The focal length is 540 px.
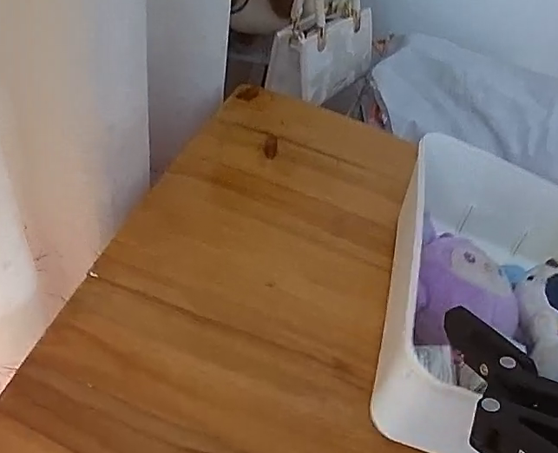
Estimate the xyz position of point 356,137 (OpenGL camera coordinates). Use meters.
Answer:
(0.089, 0.103, -0.602)

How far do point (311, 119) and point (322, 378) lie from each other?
325mm

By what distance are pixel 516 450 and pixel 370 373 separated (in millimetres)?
201

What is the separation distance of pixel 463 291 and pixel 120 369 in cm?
22.3

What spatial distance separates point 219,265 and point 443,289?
165mm

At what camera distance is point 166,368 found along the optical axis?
322 mm

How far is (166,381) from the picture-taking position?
31.6 cm

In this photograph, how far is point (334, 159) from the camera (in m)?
0.553

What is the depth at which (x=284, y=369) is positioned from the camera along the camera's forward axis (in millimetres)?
352

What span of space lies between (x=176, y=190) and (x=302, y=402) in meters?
0.204

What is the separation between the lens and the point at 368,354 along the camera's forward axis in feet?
1.271

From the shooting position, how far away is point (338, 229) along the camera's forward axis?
1.555 feet

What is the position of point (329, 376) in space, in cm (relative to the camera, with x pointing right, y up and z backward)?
(3.7, -10.2, -36.1)

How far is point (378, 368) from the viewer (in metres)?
0.348

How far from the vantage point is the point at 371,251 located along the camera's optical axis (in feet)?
1.541

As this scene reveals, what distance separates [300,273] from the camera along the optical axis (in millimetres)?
420

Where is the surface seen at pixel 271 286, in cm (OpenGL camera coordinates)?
(-0.6, -4.5, -40.0)
